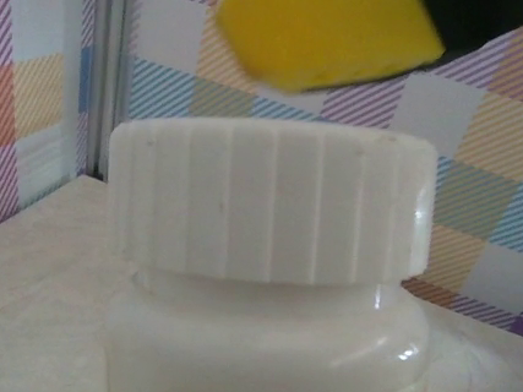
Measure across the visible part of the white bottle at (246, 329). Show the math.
True size ≈ 4.0 cm
Endpoints: (105, 327), (429, 332)
Size in the image = √((429 - 105)² + (332 - 327)²) = 324 px
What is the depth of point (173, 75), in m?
0.653
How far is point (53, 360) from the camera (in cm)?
40.5
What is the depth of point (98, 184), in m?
0.670
